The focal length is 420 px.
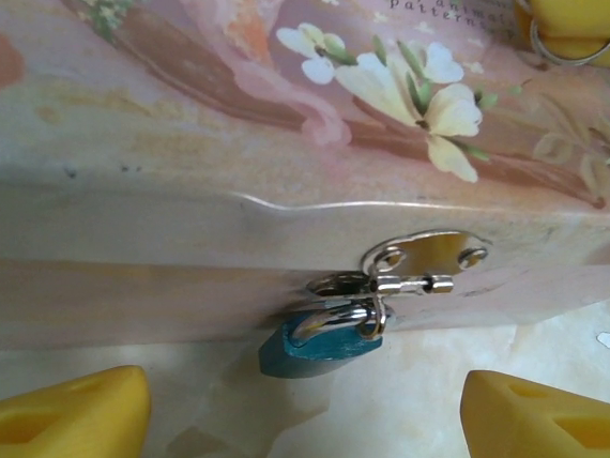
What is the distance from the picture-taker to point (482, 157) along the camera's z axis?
0.219ft

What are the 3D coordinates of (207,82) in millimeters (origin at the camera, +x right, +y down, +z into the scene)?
(-13, -19, 55)

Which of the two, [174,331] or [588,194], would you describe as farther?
[174,331]

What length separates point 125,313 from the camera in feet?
0.276

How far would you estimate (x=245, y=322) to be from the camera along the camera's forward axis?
0.333 ft

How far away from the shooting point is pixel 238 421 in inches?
4.52

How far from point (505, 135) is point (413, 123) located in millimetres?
19

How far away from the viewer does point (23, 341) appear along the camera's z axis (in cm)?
9.6

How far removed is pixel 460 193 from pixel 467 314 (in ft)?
0.270

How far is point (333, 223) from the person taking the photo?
5.6cm

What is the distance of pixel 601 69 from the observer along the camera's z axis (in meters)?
0.098

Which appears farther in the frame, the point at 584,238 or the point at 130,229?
the point at 584,238

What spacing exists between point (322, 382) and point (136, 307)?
0.223 feet

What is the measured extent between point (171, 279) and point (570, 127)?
7.9cm

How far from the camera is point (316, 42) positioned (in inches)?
2.63

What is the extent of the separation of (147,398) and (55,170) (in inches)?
2.66

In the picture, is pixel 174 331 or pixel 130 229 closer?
pixel 130 229

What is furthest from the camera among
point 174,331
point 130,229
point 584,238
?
point 174,331

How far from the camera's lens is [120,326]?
0.307 feet

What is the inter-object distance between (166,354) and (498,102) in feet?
0.334

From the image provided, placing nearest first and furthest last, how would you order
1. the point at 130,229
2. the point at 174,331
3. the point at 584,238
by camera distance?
the point at 130,229 < the point at 584,238 < the point at 174,331

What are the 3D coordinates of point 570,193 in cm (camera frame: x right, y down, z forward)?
(4.5, -0.6, 7.0)

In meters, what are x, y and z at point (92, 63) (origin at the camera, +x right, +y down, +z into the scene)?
(-0.025, -0.020, 0.050)
